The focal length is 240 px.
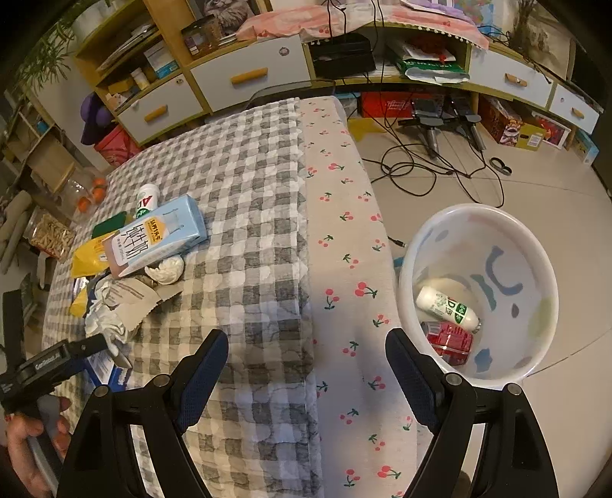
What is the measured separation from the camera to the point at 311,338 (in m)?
0.177

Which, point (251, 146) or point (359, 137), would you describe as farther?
point (359, 137)

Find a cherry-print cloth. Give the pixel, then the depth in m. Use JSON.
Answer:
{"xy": [344, 238], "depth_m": 0.212}

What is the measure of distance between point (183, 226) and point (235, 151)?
0.515ft

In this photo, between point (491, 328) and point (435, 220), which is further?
point (491, 328)

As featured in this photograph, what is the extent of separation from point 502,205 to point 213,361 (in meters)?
0.776

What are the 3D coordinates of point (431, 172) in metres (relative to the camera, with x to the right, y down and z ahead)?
(0.374, -0.291, 0.596)

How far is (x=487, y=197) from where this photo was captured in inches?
20.78

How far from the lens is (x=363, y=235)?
20.8 cm

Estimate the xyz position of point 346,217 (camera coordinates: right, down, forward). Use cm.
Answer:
(3.8, -4.9, 22.0)

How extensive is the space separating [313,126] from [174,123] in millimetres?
731

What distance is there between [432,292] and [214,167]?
0.365 m

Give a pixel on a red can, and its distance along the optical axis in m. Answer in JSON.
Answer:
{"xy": [450, 339], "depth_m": 0.274}

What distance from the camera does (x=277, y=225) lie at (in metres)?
0.225

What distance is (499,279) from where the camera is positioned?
245 millimetres

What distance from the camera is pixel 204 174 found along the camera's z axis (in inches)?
11.49

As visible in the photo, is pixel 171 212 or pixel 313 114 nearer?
pixel 171 212

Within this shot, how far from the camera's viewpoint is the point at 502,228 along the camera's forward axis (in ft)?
0.644

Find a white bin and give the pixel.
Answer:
[536,345]

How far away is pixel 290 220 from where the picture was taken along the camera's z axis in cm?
22.4
